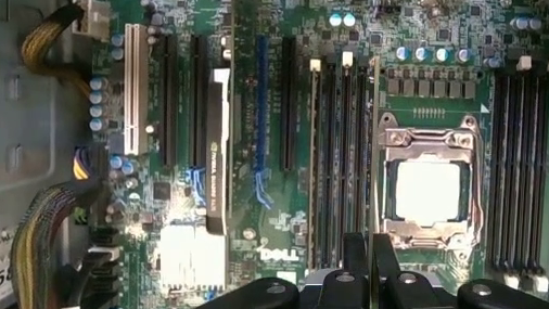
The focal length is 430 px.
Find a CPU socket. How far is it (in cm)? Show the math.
Pixel: (433, 165)
Endpoints: (430, 129), (430, 247)
Apparent span = 247 - 129 = 118 px
Real span: about 8.2 cm
Depth = focal length * real span / apparent span = 430 * 8.2 / 118 = 29.9 cm
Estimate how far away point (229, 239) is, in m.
0.297
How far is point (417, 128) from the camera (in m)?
0.290
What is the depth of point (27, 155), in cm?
24.3
